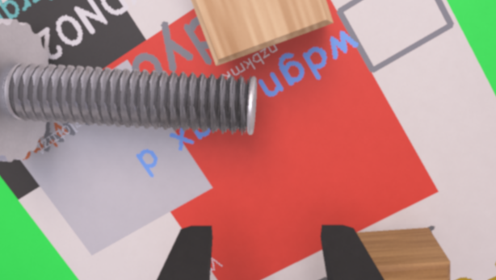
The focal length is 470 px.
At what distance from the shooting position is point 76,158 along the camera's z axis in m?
0.152

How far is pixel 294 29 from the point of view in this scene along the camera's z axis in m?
0.111

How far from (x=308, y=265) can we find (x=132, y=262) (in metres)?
0.060

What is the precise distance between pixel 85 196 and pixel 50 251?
2.6 cm

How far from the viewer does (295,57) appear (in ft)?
0.450

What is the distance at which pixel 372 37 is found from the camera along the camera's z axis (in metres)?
0.134

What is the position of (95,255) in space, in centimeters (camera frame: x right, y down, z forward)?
(-5.2, 4.0, 16.1)

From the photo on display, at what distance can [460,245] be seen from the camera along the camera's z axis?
0.149m

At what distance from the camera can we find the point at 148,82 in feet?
0.390

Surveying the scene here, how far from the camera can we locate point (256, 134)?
0.475 ft

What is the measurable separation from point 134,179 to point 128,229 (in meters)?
0.018

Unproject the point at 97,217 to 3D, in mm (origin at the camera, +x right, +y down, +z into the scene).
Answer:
(-51, 26, 157)

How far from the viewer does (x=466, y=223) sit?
0.483ft

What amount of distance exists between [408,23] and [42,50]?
0.106 m

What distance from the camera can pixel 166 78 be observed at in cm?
12.2

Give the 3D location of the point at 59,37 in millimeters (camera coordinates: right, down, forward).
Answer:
(-57, -31, 141)
